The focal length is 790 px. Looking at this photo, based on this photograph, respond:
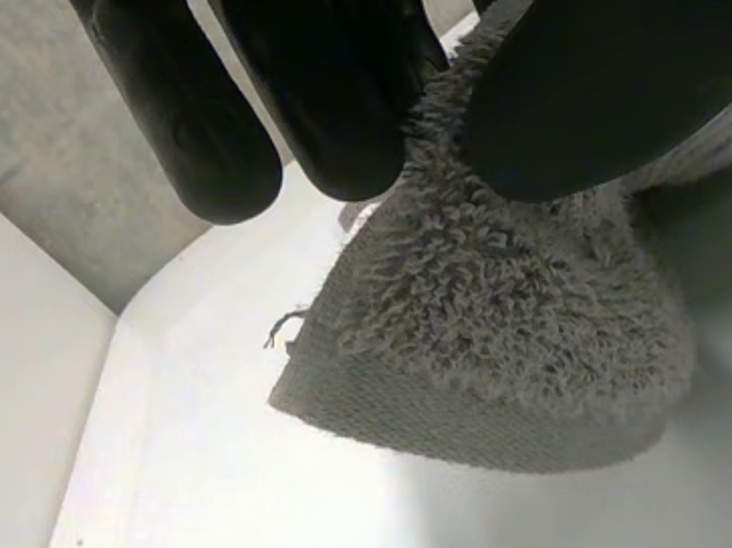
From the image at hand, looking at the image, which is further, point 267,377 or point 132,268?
point 132,268

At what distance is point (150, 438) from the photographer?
43.6 cm

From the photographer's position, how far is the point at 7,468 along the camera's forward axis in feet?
1.48

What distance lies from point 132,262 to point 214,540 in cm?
41.4

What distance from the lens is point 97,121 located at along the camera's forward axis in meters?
0.64

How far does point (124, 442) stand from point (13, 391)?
91mm

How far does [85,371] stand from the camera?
585 mm

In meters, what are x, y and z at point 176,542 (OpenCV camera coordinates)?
(-0.075, 0.108, 0.336)

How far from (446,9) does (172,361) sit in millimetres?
360

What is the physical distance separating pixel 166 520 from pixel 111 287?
374 millimetres

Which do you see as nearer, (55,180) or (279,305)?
(279,305)

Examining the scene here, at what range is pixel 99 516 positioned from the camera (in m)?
0.41

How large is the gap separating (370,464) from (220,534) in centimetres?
7.6

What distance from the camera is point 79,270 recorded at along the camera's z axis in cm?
68.5

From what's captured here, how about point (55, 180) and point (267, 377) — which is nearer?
point (267, 377)

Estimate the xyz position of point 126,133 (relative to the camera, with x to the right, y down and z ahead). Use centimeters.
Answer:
(-19.1, -11.3, 64.7)

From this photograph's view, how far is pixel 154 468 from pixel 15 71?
36.6 centimetres

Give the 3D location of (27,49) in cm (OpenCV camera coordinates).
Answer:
(-25.6, -17.1, 61.2)

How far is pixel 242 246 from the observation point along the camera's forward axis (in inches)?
22.70

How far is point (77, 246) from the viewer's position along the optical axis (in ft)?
2.22

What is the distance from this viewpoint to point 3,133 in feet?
2.08
